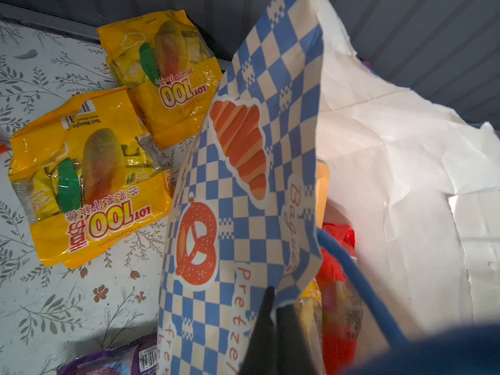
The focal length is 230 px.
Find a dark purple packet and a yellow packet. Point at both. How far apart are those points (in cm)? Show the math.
Dark purple packet: pixel (131, 359), depth ≈ 24.9 cm
Yellow packet: pixel (87, 200), depth ≈ 25.3 cm
Difference in the image plane ≈ 16.6 cm
Depth difference = 25.3 - 24.9 = 0.4 cm
Total distance = √(difference in the image plane² + depth difference²) = √(16.6² + 0.4²) = 16.6 cm
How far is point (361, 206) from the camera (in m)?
0.253
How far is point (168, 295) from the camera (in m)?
0.154
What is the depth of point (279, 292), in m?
0.086
